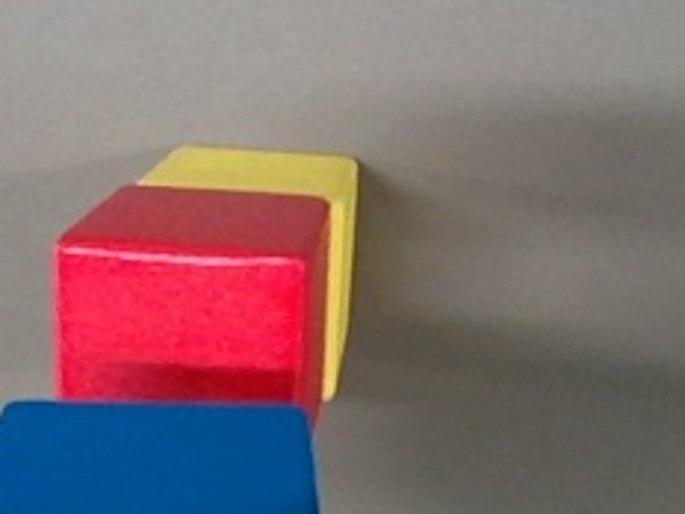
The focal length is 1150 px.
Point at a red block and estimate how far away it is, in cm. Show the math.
Position in the image: (193, 290)
Edges: (57, 291), (322, 309)
Apparent size = √((322 − 57)² + (309 − 291)²) = 266 px
True size ≈ 5.1 cm
Distance = focal length × true size / apparent size = 1150 × 5.1 / 266 = 22.0 cm
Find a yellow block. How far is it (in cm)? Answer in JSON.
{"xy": [199, 166], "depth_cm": 29.0}
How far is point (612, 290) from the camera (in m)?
0.300
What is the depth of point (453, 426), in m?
0.316
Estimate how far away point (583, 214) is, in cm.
29.7
